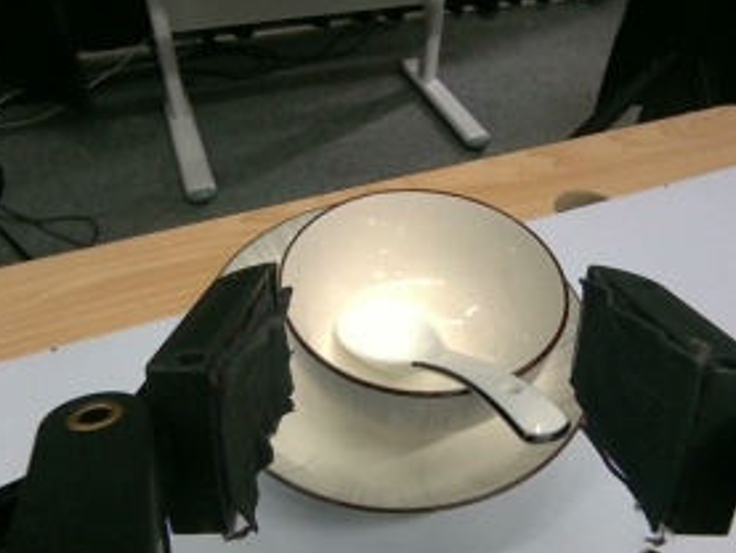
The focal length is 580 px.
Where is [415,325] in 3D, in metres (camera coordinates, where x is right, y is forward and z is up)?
(0.022, 0.269, -0.023)

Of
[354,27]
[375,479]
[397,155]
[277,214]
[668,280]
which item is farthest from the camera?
[354,27]

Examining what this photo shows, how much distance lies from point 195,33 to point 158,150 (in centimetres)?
62.8

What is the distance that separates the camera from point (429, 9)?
169.1 centimetres

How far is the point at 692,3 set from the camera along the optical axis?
119.9 centimetres

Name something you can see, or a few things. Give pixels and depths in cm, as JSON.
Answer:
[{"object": "saucer", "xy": [413, 474], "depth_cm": 22.1}, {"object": "bowl", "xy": [426, 283], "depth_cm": 27.9}, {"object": "white spoon", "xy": [453, 365], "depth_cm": 20.1}]

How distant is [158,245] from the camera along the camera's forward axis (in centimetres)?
37.5

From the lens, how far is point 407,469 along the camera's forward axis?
0.224 m

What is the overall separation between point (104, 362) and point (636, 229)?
1.057 feet

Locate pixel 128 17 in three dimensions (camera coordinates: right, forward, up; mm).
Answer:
(-751, 1833, 813)

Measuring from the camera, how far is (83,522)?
54 mm

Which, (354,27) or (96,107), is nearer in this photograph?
(96,107)

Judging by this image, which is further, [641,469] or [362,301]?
[362,301]

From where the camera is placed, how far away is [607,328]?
0.301 feet

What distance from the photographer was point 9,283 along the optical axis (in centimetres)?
34.7

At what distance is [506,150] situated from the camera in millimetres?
1620

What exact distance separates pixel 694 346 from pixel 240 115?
1750mm

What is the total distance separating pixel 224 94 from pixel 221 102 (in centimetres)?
5.0
